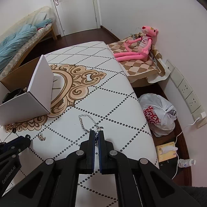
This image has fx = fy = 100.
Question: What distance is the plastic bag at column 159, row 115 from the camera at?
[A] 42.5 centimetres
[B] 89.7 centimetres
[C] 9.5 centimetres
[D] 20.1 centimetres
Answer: A

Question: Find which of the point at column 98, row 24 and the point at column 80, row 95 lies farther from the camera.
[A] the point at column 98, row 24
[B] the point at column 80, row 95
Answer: A

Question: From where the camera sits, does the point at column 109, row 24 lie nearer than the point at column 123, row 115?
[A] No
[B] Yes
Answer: A

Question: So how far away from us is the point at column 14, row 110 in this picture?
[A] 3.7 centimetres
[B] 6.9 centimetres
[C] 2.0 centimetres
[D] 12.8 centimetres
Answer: D

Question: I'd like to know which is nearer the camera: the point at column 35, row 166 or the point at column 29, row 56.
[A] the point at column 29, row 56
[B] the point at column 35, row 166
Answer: B

